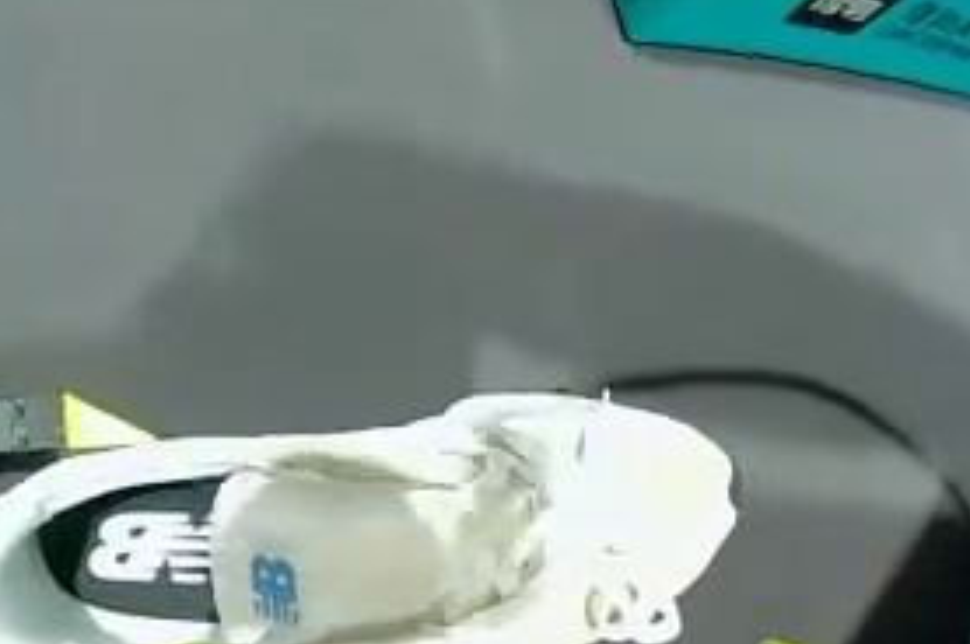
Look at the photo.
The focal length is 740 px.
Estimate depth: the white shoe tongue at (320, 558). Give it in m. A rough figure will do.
0.22 m
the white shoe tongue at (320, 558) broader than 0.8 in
yes
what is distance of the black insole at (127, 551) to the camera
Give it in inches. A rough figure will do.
9 in
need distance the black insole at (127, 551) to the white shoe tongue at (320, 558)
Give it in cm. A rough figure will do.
8 cm
